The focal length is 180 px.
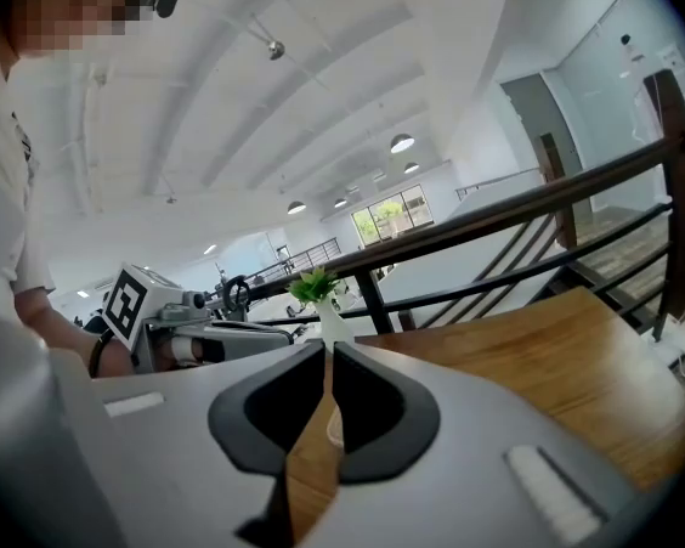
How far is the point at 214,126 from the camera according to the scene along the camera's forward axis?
2320 millimetres

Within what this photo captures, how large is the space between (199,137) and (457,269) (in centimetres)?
477.3

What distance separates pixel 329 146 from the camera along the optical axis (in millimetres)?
4507

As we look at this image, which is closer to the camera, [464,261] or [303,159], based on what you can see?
[464,261]

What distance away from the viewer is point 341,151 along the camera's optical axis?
16.101ft

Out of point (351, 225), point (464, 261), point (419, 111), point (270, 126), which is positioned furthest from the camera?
point (351, 225)

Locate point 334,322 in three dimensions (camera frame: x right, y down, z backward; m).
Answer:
(-0.027, 0.168, -0.630)

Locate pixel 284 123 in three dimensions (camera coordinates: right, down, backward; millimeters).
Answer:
(-1240, -3286, -3132)

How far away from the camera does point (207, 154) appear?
2.914 m

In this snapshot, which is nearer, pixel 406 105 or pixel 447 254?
pixel 447 254

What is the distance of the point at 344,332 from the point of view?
2.088ft

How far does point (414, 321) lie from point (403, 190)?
222.61 inches

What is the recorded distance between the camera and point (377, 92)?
2979 mm

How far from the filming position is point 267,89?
207.9cm

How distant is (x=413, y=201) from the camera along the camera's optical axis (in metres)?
6.357

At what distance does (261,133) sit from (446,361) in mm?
4720

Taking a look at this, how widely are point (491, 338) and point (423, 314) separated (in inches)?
78.60

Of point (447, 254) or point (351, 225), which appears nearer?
point (447, 254)

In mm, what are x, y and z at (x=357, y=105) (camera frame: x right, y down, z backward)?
(418, -3900, -3258)

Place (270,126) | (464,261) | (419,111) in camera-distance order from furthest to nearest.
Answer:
(419,111)
(270,126)
(464,261)

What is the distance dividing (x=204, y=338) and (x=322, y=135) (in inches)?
204.55

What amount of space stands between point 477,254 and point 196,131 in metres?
4.803

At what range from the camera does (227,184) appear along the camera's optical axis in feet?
14.459
